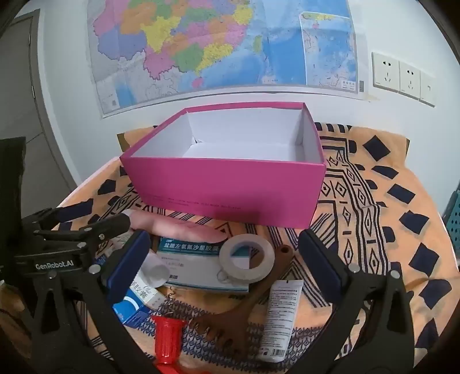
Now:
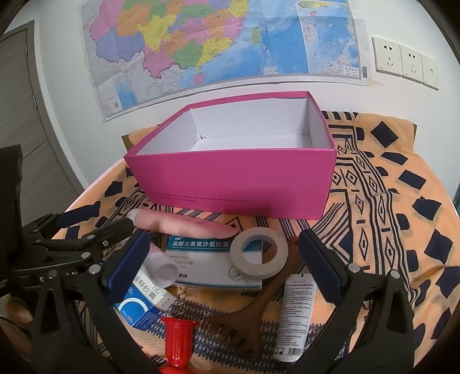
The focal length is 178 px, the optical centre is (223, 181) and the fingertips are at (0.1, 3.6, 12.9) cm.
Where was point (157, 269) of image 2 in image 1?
[150, 269]
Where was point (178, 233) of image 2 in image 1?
[170, 236]
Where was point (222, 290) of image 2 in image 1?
[210, 292]
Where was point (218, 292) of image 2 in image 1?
[206, 293]
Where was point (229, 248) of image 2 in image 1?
[218, 252]
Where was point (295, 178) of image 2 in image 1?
[283, 191]
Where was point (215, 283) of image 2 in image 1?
[204, 285]
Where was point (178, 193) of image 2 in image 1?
[172, 196]
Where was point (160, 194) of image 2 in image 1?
[153, 196]
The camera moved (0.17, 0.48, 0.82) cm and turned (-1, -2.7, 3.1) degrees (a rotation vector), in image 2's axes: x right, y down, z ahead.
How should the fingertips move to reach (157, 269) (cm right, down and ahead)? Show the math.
Same point in image 1: (150, 269)
Lens distortion: too large to triangulate
Estimated depth ≈ 15.1 cm
Right of the camera ≈ -6.5 cm
Down from the camera ≈ 8.6 cm
From the fingertips = (right, down, depth) - fingertips = (-6.5, 8.6, 15.1) - (0.1, 3.6, 12.9) = (-6.6, 5.0, 2.2) cm
Between the fingers? no
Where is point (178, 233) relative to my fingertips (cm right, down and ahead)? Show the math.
Same point in image 1: (170, 236)
Lens distortion: small
Without the rotation = (170, 236) rotated by (1, 2.7, -3.1) degrees = (182, 234)
Parallax in x = 182 - 178 = 4 px, too small to triangulate
Estimated depth ≈ 20.5 cm
Right of the camera ≈ -5.4 cm
Down from the camera ≈ 6.4 cm
From the fingertips = (right, down, depth) - fingertips = (-5.4, 6.4, 20.5) - (0.1, 3.6, 12.9) = (-5.5, 2.8, 7.6) cm
Between the fingers? no
